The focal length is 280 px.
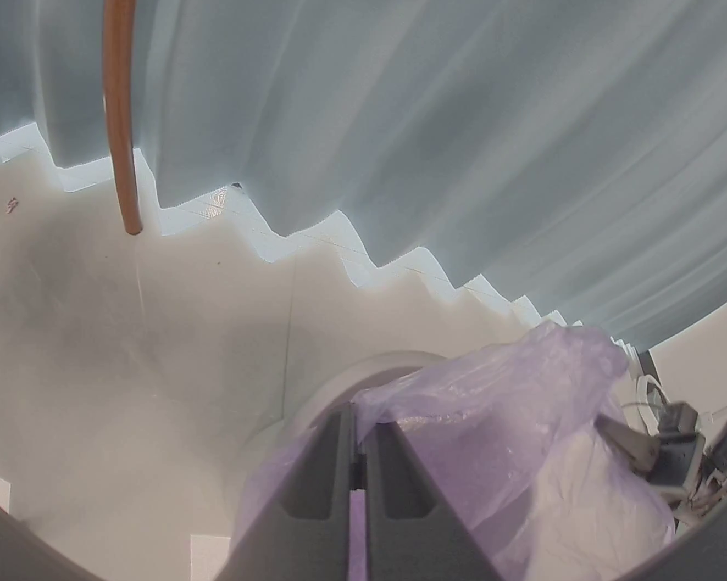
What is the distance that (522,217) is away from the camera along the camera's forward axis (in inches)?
18.59

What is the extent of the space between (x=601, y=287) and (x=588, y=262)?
172 mm

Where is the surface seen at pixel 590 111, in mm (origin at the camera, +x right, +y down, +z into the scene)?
(368, -272, 322)

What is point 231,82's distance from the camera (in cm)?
25.4

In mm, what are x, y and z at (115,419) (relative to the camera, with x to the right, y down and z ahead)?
(-271, 152, 237)

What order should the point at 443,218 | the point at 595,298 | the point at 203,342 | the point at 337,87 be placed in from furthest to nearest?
the point at 595,298, the point at 443,218, the point at 203,342, the point at 337,87

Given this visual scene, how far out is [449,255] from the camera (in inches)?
23.59

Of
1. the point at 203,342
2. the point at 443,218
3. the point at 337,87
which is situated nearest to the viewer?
the point at 337,87

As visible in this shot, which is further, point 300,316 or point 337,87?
point 300,316

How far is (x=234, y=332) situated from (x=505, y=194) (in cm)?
50.9

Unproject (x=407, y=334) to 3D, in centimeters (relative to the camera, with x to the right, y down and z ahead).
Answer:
(8.1, 8.1, 52.3)

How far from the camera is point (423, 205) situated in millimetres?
413

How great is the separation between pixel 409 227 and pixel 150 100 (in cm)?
43.7

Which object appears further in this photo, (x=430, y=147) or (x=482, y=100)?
(x=430, y=147)

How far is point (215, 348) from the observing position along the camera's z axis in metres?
0.339

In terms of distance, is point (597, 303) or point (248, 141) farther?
point (597, 303)

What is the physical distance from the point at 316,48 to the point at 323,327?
379 mm

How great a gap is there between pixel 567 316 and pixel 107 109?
1198 millimetres

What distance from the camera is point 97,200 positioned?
12.38 inches

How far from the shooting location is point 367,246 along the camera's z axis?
0.516 m

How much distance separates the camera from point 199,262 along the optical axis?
37.6 centimetres

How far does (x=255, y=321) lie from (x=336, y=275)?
0.171m

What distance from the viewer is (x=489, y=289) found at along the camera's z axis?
73.9 cm
